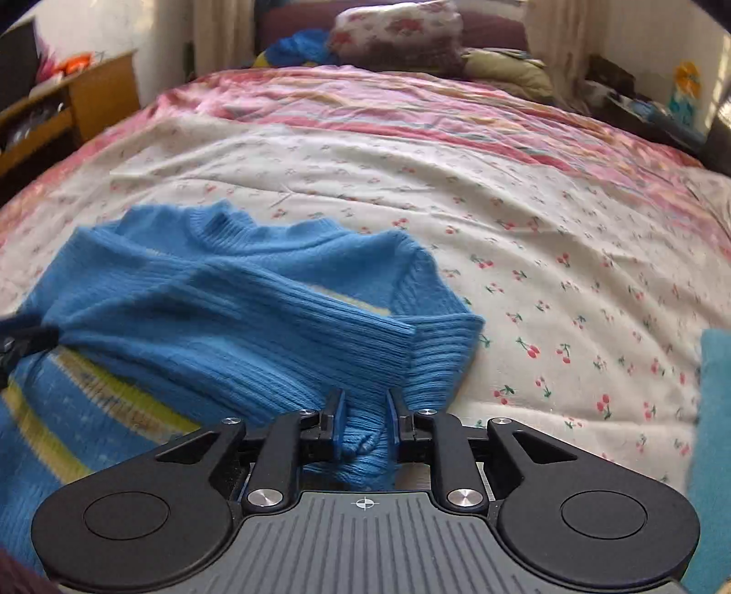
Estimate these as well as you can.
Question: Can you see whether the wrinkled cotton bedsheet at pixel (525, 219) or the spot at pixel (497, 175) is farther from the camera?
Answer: spot at pixel (497, 175)

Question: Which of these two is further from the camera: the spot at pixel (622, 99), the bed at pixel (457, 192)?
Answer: spot at pixel (622, 99)

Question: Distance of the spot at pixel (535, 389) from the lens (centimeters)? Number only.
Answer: 18.6

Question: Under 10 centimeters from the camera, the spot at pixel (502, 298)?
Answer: no

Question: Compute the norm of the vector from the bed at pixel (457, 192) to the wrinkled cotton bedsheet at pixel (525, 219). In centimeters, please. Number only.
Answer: 7.8

